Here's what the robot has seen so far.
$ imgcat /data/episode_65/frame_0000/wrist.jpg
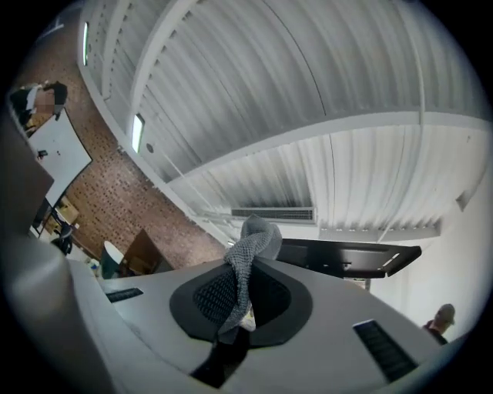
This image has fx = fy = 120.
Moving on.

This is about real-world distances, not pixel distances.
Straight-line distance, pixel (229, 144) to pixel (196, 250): 3.86 m.
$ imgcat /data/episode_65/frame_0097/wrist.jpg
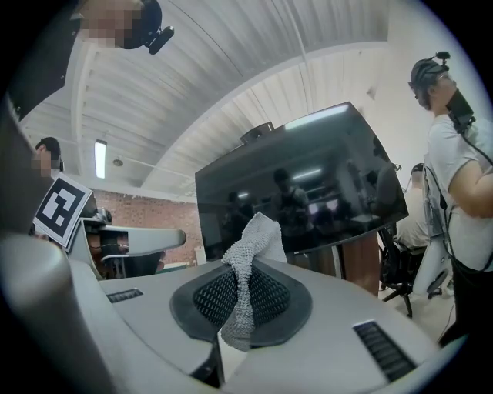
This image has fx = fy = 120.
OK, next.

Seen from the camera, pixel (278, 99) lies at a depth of 1.61 m.
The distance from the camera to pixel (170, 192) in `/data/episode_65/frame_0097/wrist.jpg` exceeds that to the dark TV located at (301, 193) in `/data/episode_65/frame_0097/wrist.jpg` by 3.10 m.
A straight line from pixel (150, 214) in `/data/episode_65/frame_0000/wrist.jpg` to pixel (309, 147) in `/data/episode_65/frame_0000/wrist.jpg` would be 3.87 m long.
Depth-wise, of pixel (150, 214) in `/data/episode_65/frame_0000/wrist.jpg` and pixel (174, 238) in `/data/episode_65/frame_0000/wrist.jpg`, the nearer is pixel (150, 214) in `/data/episode_65/frame_0000/wrist.jpg`.
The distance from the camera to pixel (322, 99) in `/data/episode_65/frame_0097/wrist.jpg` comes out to 1.59 m.
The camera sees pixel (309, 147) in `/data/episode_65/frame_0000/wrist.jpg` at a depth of 1.14 m.
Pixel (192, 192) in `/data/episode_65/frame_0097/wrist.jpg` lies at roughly 4.13 m from the camera.
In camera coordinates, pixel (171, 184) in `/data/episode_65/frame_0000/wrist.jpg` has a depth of 3.03 m.
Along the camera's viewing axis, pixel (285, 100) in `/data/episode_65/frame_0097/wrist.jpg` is 1.63 m out.
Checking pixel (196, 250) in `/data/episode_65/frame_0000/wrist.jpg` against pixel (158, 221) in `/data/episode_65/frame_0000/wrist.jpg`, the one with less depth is pixel (158, 221) in `/data/episode_65/frame_0000/wrist.jpg`.
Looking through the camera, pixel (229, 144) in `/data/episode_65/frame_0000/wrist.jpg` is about 1.56 m away.
